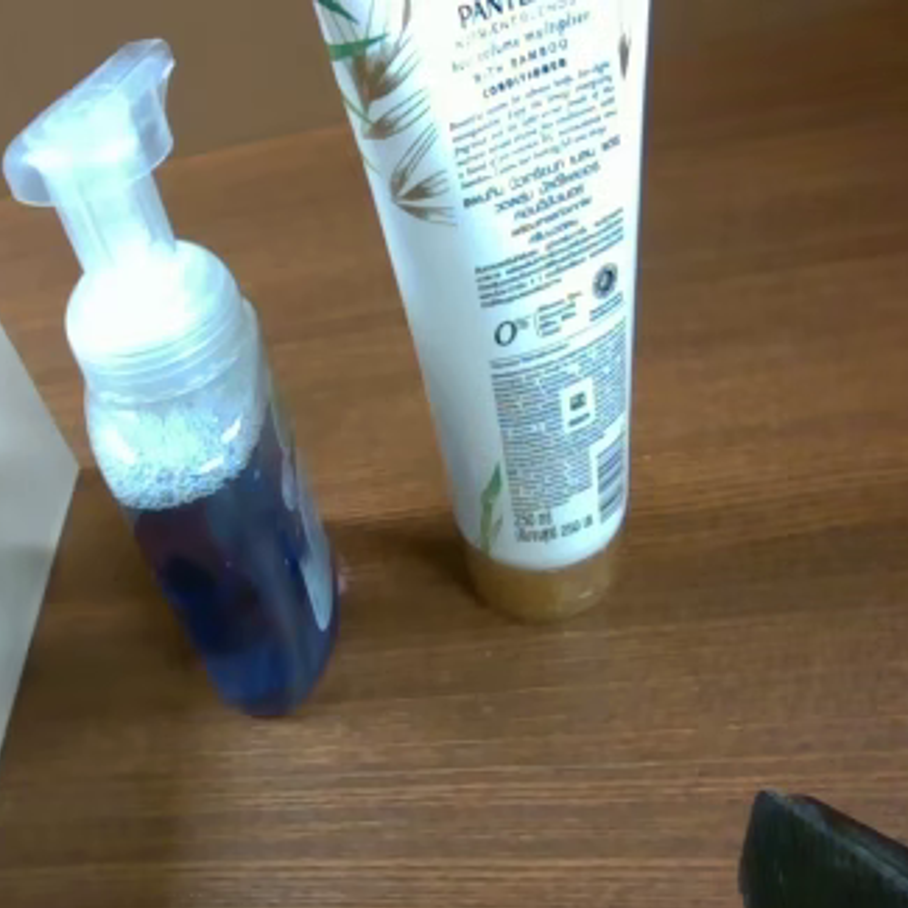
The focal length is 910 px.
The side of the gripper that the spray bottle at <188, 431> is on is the left.
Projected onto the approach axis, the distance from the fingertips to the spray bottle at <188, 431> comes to 4.8 in.
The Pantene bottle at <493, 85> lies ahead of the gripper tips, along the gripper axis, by 4.0 in.
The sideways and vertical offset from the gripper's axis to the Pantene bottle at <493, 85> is 1.1 in right and 2.8 in up.
